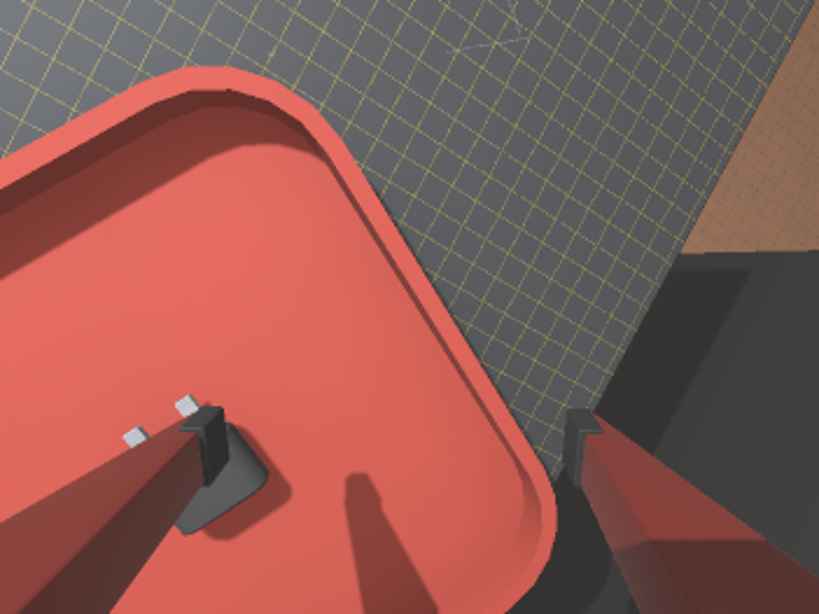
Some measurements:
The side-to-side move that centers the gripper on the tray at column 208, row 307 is 3.1 inches to the left.
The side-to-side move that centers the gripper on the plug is 2.8 inches to the left.
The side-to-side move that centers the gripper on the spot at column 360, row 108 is 0.7 inches to the left.
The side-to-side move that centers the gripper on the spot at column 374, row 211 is 0.5 inches to the left.
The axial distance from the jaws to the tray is 2.7 inches.
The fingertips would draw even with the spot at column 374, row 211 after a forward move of 2.7 inches.
